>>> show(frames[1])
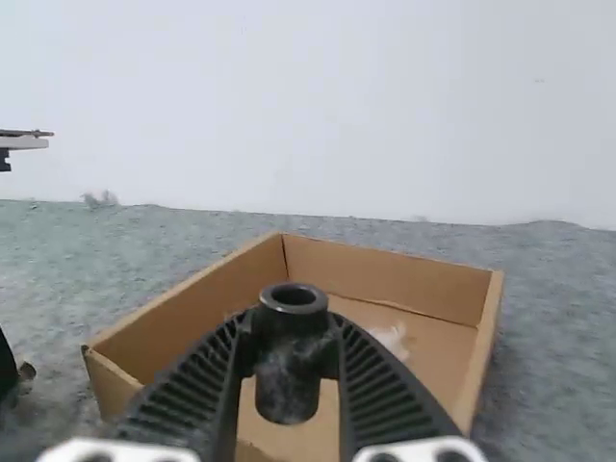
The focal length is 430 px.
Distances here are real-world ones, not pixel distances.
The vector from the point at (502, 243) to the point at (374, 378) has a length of 0.32 m.
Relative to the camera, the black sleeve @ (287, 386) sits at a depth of 0.11 m.
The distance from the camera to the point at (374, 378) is 0.09 m.
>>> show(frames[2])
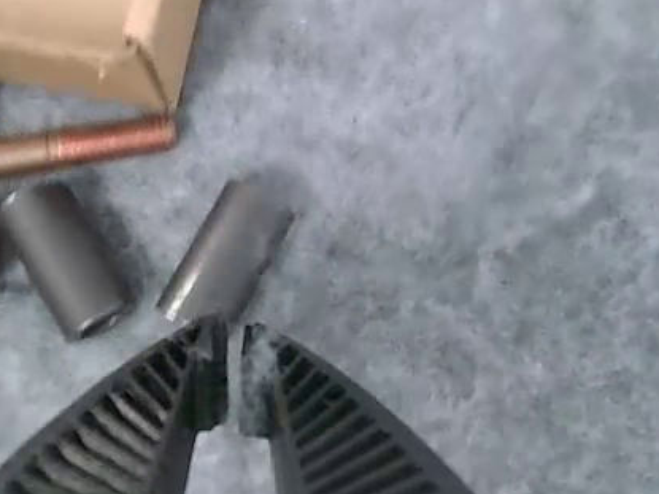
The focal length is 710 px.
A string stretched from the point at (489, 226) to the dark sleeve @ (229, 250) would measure 0.06 m.
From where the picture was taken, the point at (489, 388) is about 0.17 m away.
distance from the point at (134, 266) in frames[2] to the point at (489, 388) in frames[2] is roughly 0.09 m
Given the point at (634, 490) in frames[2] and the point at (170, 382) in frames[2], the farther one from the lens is the point at (634, 490) in frames[2].
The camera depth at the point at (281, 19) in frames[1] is 0.40 m.
